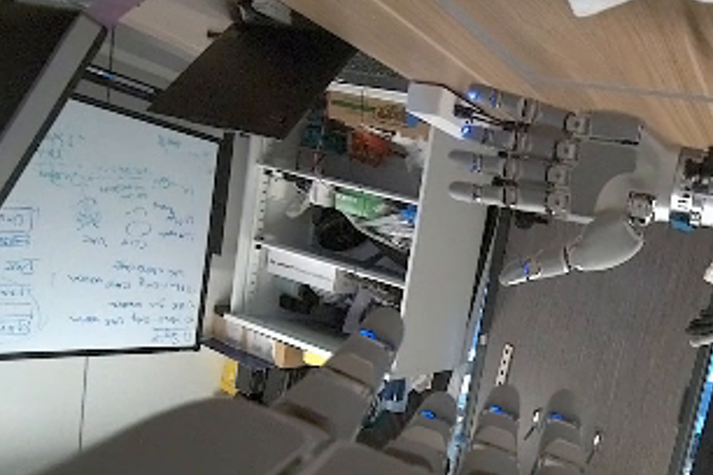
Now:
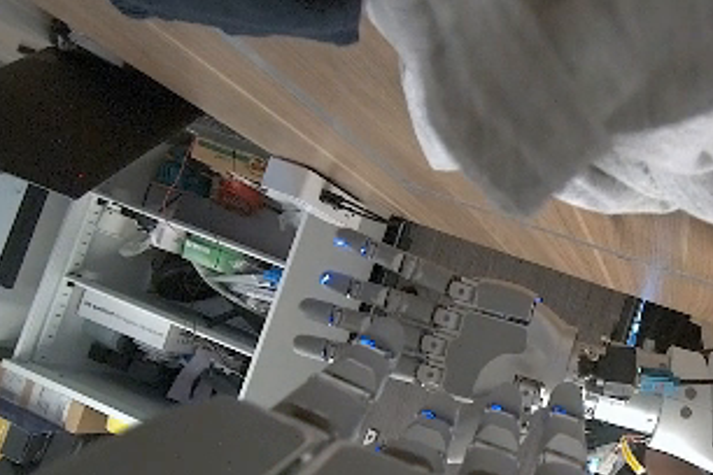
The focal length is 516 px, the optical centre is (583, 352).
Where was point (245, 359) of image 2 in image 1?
[398, 291]
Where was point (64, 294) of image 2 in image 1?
[254, 256]
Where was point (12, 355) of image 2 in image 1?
[230, 309]
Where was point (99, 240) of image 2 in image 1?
[271, 206]
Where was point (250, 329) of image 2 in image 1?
[396, 267]
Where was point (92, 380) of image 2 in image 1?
[287, 324]
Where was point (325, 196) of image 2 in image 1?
[457, 110]
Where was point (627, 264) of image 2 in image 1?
out of view
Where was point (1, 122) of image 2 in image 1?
[217, 91]
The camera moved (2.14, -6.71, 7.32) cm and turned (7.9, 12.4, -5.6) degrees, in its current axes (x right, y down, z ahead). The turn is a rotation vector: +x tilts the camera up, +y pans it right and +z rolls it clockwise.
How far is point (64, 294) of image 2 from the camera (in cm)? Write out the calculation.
In image 1: (254, 256)
Lens distortion: small, but non-square pixels can throw off triangulation
Depth ≈ 184.8 cm
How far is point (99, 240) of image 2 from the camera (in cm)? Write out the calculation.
In image 1: (271, 206)
Lens distortion: small, but non-square pixels can throw off triangulation
Depth ≈ 189.7 cm
